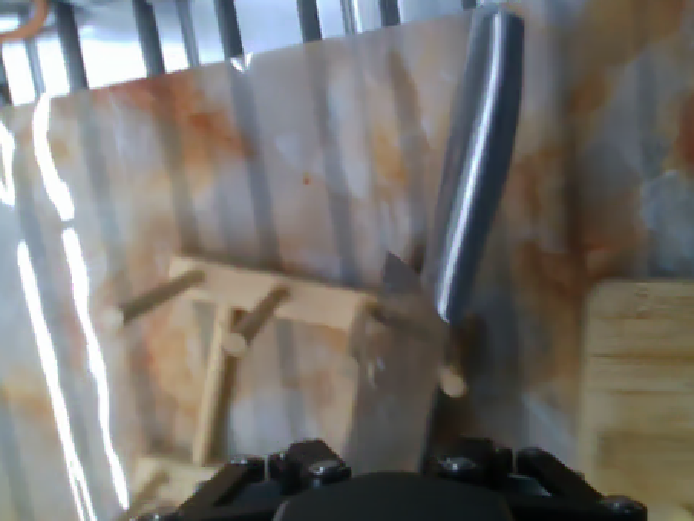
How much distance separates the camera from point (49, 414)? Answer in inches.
15.0
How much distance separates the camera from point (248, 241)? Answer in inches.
13.2
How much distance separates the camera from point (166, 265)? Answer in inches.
13.6
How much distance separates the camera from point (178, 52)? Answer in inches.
12.8
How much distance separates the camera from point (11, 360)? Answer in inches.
14.9
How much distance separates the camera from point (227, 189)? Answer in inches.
13.0
